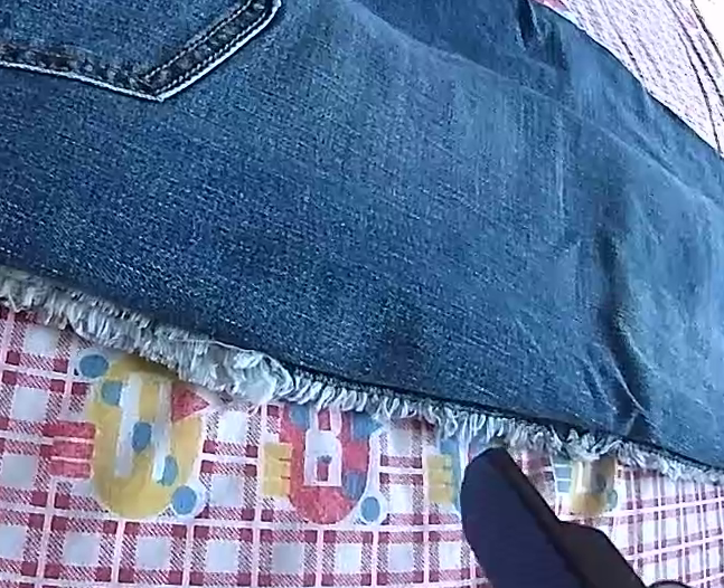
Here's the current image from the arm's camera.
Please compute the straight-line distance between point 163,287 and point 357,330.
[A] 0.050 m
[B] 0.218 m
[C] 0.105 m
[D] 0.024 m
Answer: [A]
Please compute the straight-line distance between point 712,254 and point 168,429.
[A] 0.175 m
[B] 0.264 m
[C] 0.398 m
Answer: [B]
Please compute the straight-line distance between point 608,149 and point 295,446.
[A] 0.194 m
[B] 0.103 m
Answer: [A]
